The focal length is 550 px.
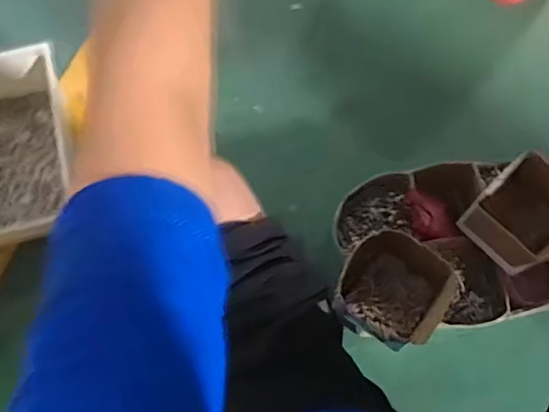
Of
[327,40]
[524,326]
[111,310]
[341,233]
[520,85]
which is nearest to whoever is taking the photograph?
[111,310]

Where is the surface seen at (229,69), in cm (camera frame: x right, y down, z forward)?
(-11.9, -36.5, 153.9)

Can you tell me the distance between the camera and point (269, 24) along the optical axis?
153.0 cm

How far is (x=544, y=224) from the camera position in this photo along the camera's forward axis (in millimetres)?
826

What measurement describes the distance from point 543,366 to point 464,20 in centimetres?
86.7

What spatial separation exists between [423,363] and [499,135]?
71.5 cm

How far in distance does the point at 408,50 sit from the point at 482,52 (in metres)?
0.191

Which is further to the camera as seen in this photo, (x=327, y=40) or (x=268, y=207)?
(x=327, y=40)

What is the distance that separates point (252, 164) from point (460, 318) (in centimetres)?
44.7

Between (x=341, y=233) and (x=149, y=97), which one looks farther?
(x=341, y=233)

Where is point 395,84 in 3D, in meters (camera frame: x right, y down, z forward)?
(0.327, -0.329, 1.497)

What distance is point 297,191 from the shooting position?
0.981 metres

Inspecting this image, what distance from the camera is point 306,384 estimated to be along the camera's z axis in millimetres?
657

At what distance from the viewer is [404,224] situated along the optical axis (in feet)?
3.174

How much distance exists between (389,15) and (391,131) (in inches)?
11.91

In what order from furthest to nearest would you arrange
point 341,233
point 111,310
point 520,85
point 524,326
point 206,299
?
1. point 520,85
2. point 341,233
3. point 524,326
4. point 206,299
5. point 111,310

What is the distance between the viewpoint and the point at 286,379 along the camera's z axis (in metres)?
0.666

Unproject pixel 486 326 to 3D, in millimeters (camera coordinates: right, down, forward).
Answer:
(345, 196, 869)

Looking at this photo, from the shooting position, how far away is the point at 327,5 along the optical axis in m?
1.481

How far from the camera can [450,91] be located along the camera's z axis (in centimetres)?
142.0

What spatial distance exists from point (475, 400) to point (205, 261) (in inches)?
30.63

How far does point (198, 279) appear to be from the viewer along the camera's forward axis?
0.238 metres

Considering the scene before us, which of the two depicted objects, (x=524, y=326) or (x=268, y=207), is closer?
(x=524, y=326)
